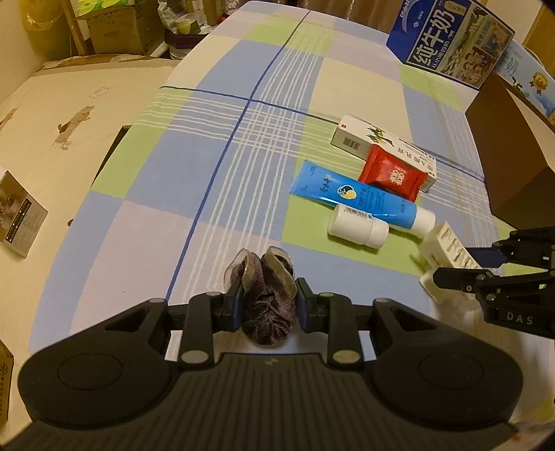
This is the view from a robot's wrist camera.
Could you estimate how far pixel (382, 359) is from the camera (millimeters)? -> ~56 mm
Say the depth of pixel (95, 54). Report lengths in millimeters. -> ~785 mm
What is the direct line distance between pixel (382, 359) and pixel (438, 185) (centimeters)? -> ~28.9 cm
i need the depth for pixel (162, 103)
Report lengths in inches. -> ~10.9 in
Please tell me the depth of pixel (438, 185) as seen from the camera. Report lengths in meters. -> ~0.269 m
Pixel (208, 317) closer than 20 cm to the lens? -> yes
